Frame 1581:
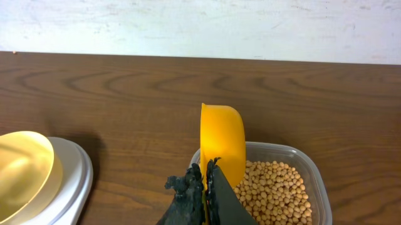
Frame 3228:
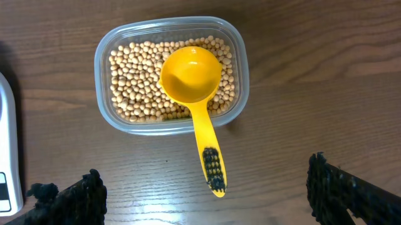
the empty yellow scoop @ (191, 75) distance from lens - 22.6 cm.
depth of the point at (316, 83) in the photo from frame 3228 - 28.2 cm.
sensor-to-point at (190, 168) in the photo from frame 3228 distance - 28.3 cm.
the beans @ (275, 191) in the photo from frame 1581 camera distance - 25.8 cm.
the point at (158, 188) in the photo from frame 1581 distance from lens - 30.7 cm.
